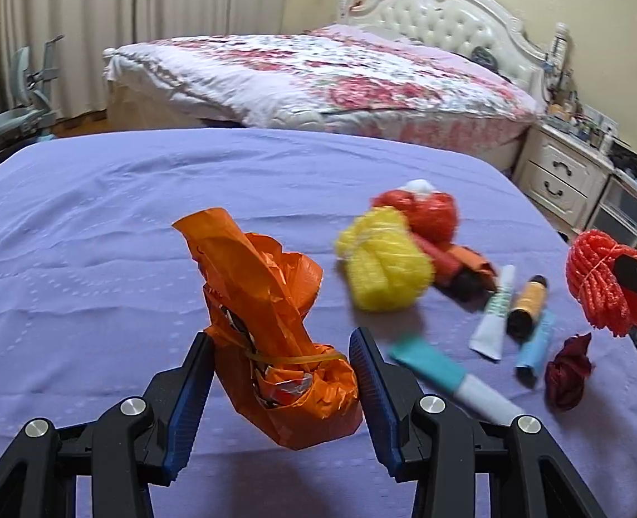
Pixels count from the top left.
> Please tell me the depth of the surface at column 185, row 175 as seen from the camera.
Looks like 13.1 inches.
> between the surface at column 72, row 308 and the surface at column 179, row 449 which is further from camera
It's the surface at column 72, row 308.
> Looking at this photo, is the surface at column 257, row 348 or the surface at column 182, row 151 farther from where the picture was taken?
The surface at column 182, row 151 is the more distant one.
> I want the one farther from the camera, the surface at column 219, row 241 or the surface at column 35, row 237.
The surface at column 35, row 237, I'd say.
